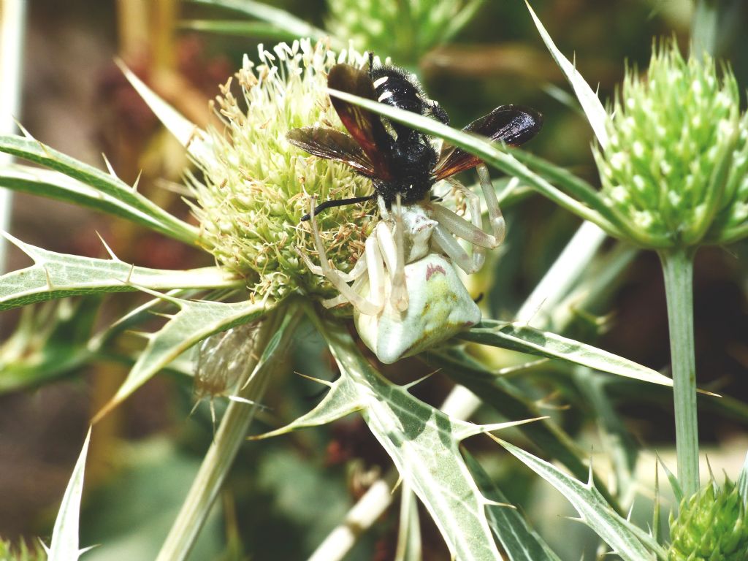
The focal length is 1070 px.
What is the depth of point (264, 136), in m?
0.059
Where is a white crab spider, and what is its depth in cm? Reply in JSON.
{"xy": [414, 272], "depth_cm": 5.2}
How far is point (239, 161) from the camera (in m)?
0.060
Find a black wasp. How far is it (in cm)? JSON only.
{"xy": [399, 142], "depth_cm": 5.4}
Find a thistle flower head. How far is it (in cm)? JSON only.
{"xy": [277, 174], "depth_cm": 5.9}
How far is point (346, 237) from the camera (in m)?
0.057
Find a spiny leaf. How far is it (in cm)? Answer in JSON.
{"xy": [559, 348], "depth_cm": 5.1}
